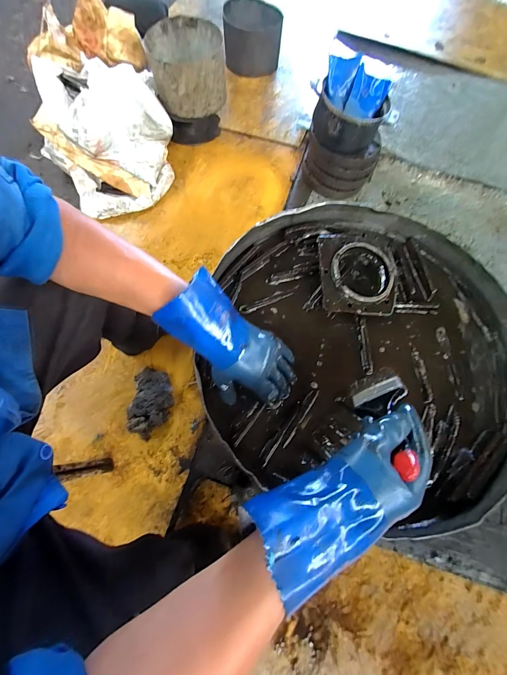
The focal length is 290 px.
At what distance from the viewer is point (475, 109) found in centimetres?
133.7

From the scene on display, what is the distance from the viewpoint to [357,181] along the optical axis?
104.6 cm

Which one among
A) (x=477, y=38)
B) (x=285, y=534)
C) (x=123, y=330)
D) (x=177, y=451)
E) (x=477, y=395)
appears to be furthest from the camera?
(x=477, y=38)

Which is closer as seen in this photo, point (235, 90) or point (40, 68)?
point (40, 68)

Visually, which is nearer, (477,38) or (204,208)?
(204,208)

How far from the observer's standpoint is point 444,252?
1.905 ft

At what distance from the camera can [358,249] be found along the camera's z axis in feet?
1.799

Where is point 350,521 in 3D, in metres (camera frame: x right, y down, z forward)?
(0.082, 0.156, 0.243)

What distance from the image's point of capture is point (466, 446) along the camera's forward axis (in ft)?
1.533

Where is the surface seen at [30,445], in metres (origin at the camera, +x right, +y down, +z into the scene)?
(-0.292, 0.141, 0.378)

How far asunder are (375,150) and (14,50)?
1.768m

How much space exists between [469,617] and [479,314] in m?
0.708

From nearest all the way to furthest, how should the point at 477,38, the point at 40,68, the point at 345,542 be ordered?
1. the point at 345,542
2. the point at 40,68
3. the point at 477,38

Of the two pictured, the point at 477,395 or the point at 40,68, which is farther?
the point at 40,68

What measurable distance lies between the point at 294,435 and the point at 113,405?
0.597m

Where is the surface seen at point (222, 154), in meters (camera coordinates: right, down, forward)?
(-0.128, -0.769, 1.214)

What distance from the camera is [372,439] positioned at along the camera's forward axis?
279 mm

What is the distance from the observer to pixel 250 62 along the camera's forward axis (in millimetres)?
1410

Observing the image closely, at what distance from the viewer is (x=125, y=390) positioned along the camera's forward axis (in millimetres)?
847

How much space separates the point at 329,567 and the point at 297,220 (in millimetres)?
572

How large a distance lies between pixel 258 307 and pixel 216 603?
42.2 centimetres

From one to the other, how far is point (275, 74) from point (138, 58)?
667 mm

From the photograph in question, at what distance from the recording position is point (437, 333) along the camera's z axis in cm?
54.1
